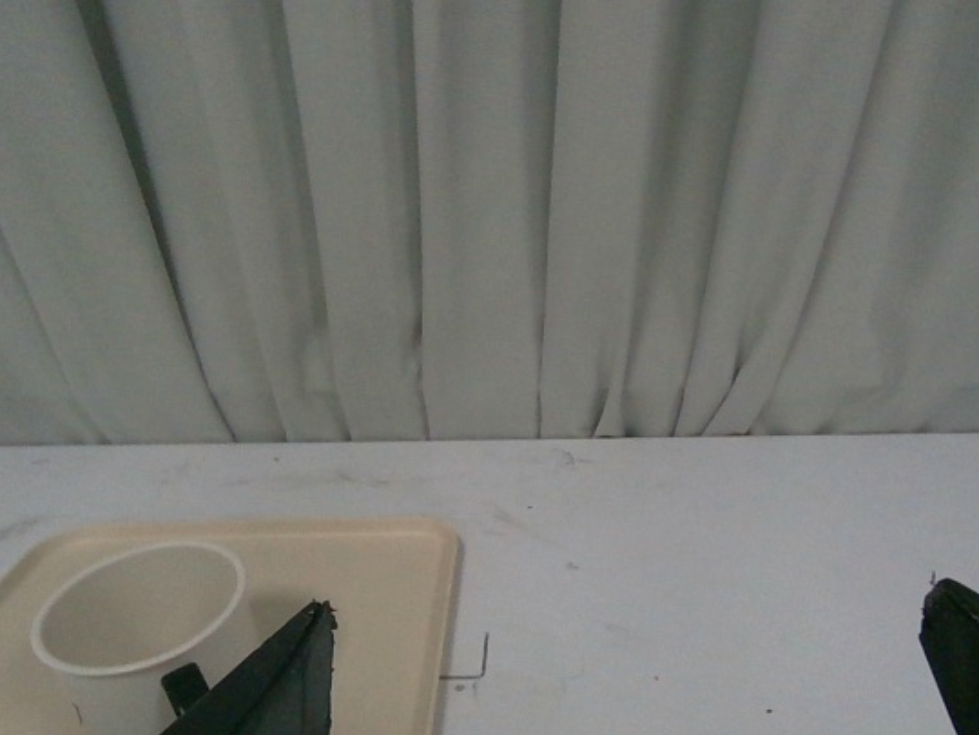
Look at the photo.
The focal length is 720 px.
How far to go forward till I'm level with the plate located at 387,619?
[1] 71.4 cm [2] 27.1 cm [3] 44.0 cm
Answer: 2
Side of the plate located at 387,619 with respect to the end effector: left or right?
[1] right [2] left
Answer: 2
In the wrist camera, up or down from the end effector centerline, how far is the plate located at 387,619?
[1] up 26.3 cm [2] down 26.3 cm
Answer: 2
